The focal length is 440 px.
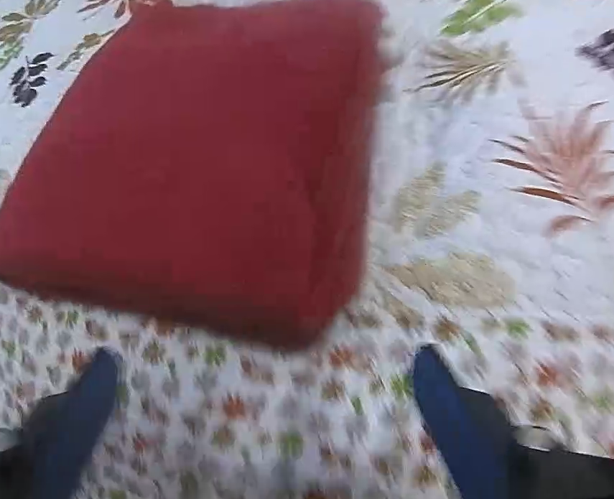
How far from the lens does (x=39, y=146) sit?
26.6cm

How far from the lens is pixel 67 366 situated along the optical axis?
8.68 inches

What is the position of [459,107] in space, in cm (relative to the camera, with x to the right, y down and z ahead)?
(9.6, -8.6, 25.2)

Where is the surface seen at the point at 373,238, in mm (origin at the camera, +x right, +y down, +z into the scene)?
(33, -6, 217)

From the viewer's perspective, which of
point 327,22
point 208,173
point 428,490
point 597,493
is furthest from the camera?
point 327,22

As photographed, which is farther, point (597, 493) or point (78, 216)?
point (78, 216)

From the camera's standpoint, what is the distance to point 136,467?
199 millimetres

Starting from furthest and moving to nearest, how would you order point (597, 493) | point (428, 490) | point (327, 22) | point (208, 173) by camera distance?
point (327, 22) → point (208, 173) → point (428, 490) → point (597, 493)

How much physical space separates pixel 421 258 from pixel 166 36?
258mm

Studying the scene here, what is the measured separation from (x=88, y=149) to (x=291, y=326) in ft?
0.559

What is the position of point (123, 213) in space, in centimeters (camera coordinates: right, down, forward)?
(-9.6, -1.8, 21.6)

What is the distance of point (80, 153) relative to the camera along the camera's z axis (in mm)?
249

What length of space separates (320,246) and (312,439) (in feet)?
0.291

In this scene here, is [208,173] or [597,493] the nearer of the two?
[597,493]

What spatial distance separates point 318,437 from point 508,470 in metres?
0.123

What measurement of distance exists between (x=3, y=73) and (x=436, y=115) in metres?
0.505

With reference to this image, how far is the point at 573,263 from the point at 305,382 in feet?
0.460

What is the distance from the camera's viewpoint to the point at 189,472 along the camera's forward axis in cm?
19.2

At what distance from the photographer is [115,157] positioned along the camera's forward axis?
9.41 inches

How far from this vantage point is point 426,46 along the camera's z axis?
0.296 metres

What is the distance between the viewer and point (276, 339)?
20.1 centimetres

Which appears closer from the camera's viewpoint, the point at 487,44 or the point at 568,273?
the point at 568,273

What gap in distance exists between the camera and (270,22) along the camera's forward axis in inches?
11.07
